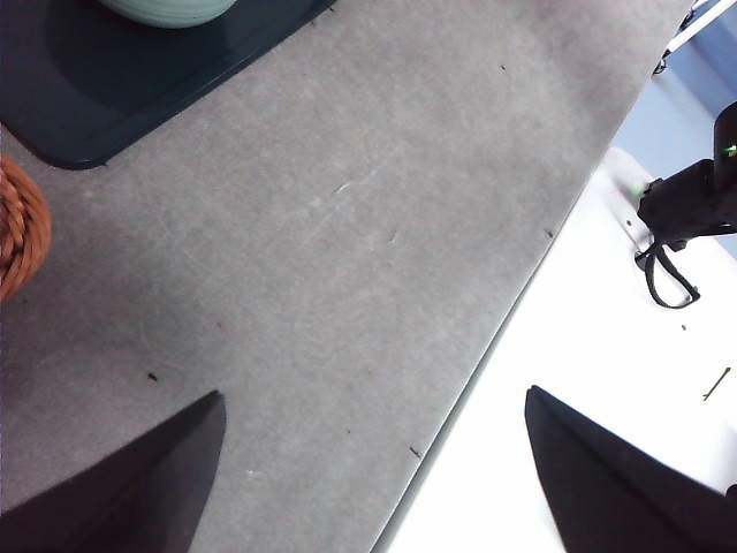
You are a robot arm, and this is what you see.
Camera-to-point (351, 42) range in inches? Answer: 15.9 inches
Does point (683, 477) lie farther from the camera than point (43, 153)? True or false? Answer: false
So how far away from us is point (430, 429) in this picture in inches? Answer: 13.0 inches
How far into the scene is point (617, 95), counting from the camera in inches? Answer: 21.2 inches
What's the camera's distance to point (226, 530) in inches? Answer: 10.4 inches
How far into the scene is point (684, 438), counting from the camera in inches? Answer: 16.9 inches
